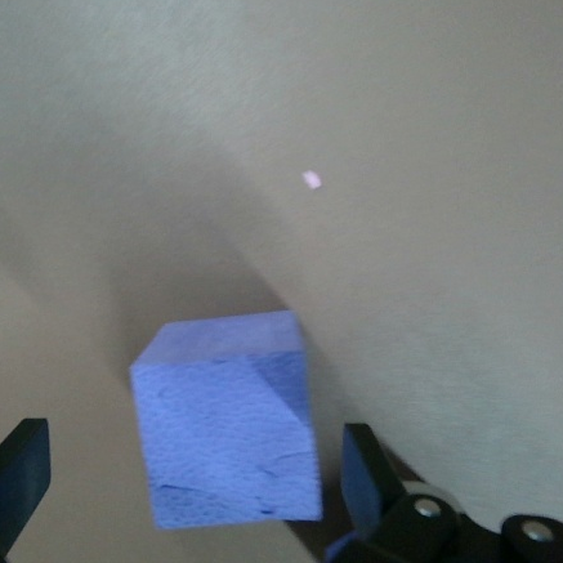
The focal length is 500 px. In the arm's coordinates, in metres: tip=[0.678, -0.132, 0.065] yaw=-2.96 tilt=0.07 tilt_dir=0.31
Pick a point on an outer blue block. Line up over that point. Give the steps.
Outer blue block: at (219, 383)
Spot straight below the gripper: (199, 439)
Error right in the image ≈ 0.008 m
Error up in the image ≈ 0.020 m
Image right, in the arm's axes = (cos(yaw), sin(yaw)) = (cos(-2.96), sin(-2.96)) = (-0.984, -0.181)
Image up, in the arm's axes = (-sin(yaw), cos(yaw)) = (0.181, -0.984)
Move = error right × image right + error up × image up = 0.008 × (-0.984, -0.181) + 0.020 × (0.181, -0.984) = (-0.004, -0.021) m
Goal = tip + move = (0.678, -0.132) + (-0.004, -0.021) = (0.674, -0.153) m
Length of the move = √((-0.004)² + (-0.021)²) = 0.021 m
Lined up before the move (within 0.02 m)? 0.021 ≥ 0.02, so no
